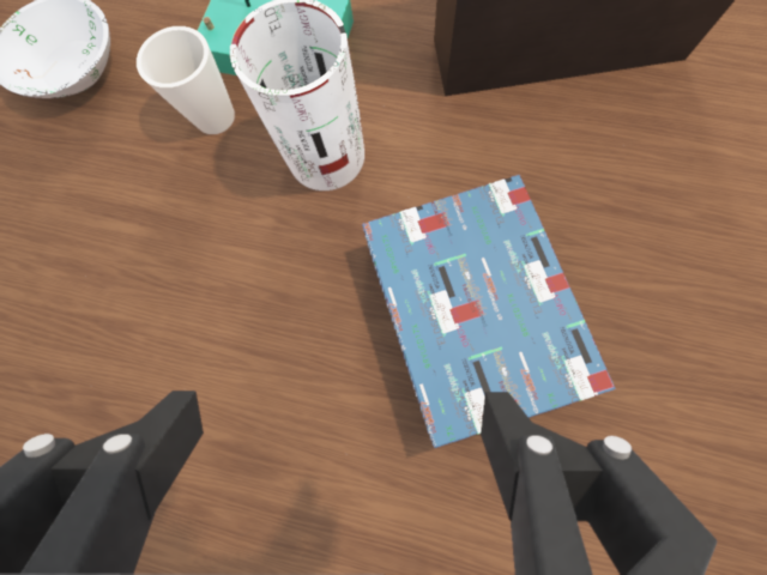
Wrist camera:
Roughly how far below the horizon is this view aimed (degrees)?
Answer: 75°
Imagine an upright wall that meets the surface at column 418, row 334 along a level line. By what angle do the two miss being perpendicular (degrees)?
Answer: 0°
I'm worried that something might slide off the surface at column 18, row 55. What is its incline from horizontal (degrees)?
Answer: 49°
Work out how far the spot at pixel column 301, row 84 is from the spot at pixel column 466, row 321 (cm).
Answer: 22.2 centimeters
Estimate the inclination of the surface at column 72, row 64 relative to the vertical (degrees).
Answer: 90°
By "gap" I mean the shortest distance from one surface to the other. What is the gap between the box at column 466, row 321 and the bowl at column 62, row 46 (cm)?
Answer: 28.8 centimeters
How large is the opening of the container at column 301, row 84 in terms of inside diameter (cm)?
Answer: 6.5 centimeters
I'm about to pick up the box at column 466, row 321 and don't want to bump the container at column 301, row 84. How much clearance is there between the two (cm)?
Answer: 5.9 centimeters
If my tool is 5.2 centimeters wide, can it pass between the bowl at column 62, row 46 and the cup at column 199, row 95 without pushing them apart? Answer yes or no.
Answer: Yes
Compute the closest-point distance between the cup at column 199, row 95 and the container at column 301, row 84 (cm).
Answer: 5.2 centimeters
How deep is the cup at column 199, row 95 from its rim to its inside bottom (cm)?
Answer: 6.7 centimeters
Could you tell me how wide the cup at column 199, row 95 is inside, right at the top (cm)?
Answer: 4.9 centimeters
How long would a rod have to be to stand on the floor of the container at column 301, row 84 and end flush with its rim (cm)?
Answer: 11.8 centimeters
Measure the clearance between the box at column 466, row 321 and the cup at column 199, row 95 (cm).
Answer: 16.7 centimeters
